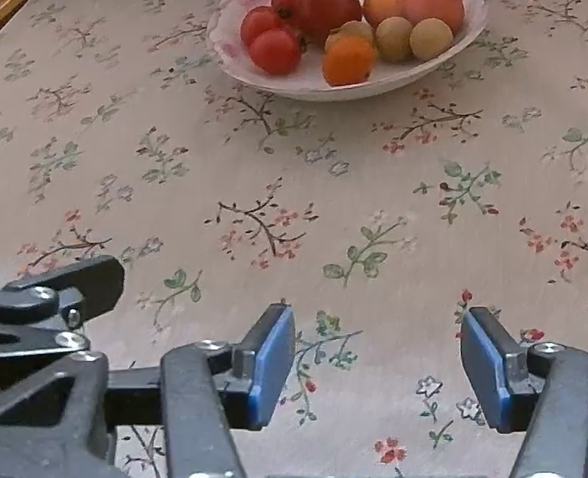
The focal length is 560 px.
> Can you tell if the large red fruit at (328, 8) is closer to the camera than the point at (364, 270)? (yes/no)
no
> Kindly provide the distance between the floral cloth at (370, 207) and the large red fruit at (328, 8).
137 millimetres
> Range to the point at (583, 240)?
235 millimetres
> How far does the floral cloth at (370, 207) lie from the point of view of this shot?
277 millimetres
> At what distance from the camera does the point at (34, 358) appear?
112 millimetres
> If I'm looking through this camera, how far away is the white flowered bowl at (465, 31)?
307 millimetres
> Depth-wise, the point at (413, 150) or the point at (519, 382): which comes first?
the point at (519, 382)
